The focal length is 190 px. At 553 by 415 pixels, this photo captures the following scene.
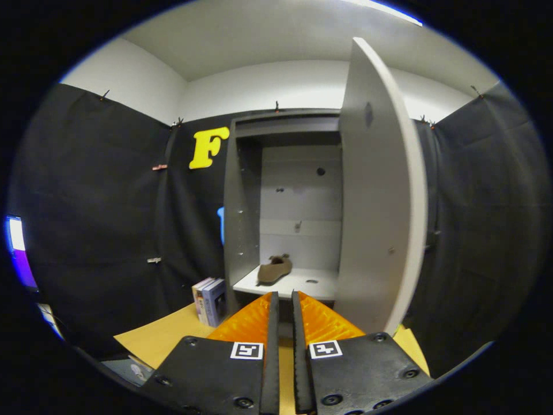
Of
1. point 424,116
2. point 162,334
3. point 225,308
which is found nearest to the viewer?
point 162,334

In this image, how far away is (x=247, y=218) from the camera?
0.67m

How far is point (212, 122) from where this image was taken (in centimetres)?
104.2

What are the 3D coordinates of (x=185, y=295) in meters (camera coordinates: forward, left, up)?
(1.051, 0.630, -0.683)

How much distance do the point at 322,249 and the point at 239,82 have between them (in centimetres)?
144.3

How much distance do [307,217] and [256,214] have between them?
207 mm

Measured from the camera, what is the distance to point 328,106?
3.267ft

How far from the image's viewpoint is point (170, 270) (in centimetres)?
102.6

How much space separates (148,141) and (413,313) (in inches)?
85.49

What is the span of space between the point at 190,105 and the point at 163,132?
375mm

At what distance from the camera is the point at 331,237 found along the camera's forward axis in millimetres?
727

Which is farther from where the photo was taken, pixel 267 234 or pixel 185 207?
pixel 185 207

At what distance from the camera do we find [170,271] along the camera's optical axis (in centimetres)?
102.2

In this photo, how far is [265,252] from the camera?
2.595ft

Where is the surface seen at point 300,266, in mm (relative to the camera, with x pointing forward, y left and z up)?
(756, -100, -282)

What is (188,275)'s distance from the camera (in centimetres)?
103.9

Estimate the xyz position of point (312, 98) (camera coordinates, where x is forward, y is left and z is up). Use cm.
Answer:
(101.9, -22.3, 81.8)

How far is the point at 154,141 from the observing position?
3.176ft

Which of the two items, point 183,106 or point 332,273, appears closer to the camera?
point 332,273

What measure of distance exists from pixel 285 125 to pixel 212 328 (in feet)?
3.02

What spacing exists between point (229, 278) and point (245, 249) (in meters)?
0.15

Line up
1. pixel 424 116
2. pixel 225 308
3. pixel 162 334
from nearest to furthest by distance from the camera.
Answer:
pixel 162 334
pixel 225 308
pixel 424 116

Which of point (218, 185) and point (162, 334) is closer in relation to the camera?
point (162, 334)
